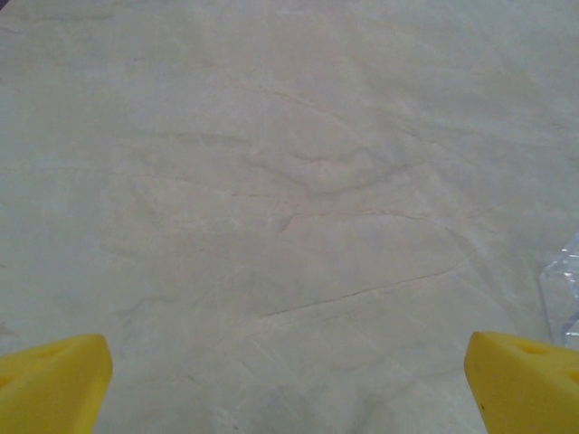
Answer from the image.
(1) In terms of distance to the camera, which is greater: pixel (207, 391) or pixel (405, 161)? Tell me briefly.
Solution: Pixel (405, 161), I'd say.
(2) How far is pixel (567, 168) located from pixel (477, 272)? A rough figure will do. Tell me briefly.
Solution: approx 10 cm
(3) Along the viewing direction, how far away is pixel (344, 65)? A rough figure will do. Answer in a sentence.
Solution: The depth is 26 cm.
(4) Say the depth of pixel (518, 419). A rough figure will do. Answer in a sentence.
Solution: It's 7 cm away.
